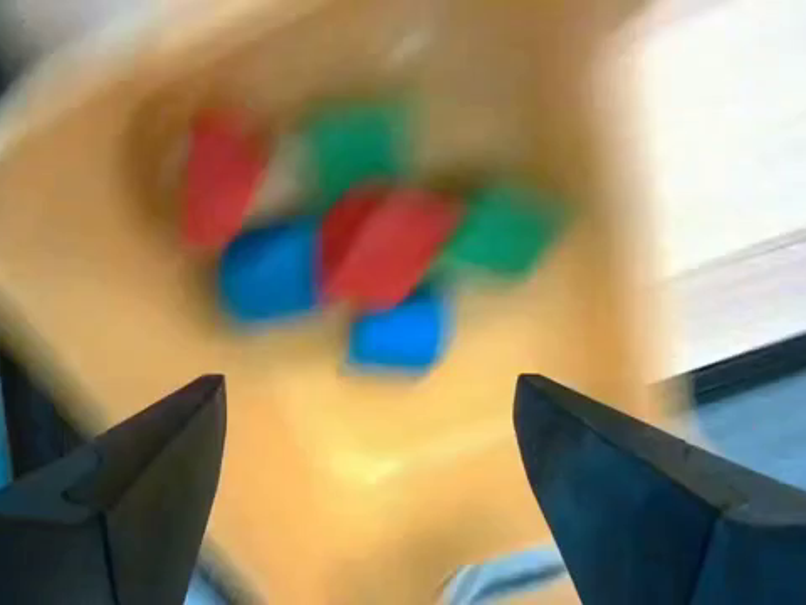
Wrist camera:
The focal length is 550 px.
Query: Are my finger tips less than 4 centimetres off from the blue block at (x=267, y=288)?
Result: no
Query: Robot, how far are your fingertips from the green block at (x=502, y=237) (cm)?
Result: Estimated at 8.8 centimetres.
Query: Vertically, in the gripper's view, how far is the yellow bin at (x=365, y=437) from the jaws' center line (cm)?
Result: That's 8.3 centimetres down, gripper frame.
